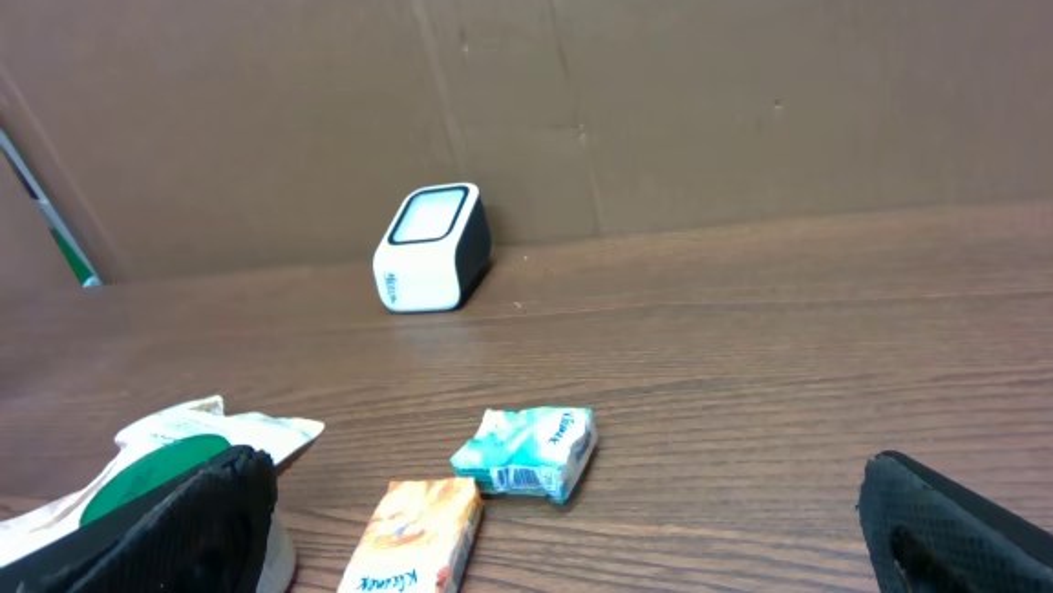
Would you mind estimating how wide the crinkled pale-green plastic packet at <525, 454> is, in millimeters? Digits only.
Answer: 50
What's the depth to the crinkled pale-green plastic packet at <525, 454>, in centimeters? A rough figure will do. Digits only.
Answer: 33
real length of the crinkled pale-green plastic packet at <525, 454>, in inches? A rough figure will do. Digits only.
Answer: 3
